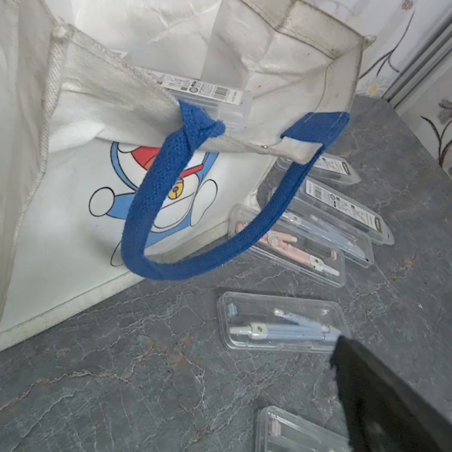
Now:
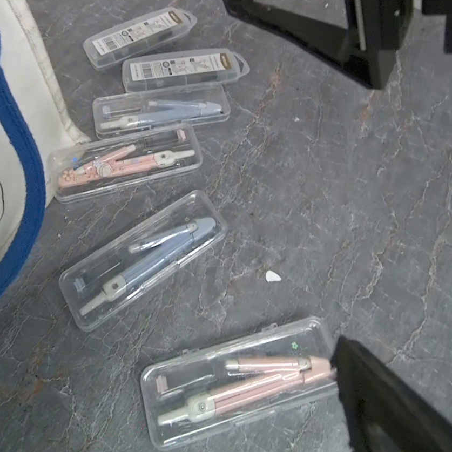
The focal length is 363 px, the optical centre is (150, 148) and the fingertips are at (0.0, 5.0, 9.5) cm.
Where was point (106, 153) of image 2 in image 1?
[277, 230]
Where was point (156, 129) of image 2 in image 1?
[315, 238]
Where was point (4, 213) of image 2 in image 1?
[199, 221]
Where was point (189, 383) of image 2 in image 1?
[298, 444]
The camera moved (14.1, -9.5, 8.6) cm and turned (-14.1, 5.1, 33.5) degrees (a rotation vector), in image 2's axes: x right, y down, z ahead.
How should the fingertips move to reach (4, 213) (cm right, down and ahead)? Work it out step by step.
Same point in image 1: (199, 221)
Lens distortion: small
Corrected for the turn = (199, 221) rotated by (14.1, -5.1, -33.5) degrees = (174, 106)
Disparity in x = 174 − 4 = 170 px
Pixels from centre = 174 − 150 = 24 px
Depth = (focal length × move right − pixels from centre × move ahead) / disparity = (363 × 14.1 − 24 × 8.6) / 170 = (5118.3 − 206.4) / 170 = 4911.9 / 170 = 28.9 cm
Right of the camera ≈ -11.7 cm
Down from the camera ≈ 4.9 cm
From the fingertips = (right, down, depth) − fingertips = (-11.7, 4.9, 28.9) − (0.0, 5.0, 9.5) = (-11.7, -0.1, 19.4) cm
Would the fingertips close on that exact spot? no
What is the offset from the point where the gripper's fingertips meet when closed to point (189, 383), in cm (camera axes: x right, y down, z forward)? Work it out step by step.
Same point in image 1: (298, 444)
Lens distortion: small
Corrected for the turn = (298, 444) rotated by (14.1, -5.1, -33.5) degrees = (341, 217)
Disparity in y = 217 − 383 = -166 px
Pixels from centre = 217 − 148 = 69 px
Depth = (focal length × move down − pixels from centre × move ahead) / disparity = (363 × (-9.5) − 69 × 8.6) / (-166) = (-3448.5 − 593.4) / (-166) = -4041.9 / (-166) = 24.3 cm
Right of the camera ≈ 2.6 cm
Down from the camera ≈ 14.7 cm
From the fingertips = (right, down, depth) − fingertips = (2.6, 14.7, 24.3) − (0.0, 5.0, 9.5) = (2.6, 9.7, 14.8) cm
Would the fingertips close on that exact spot? no
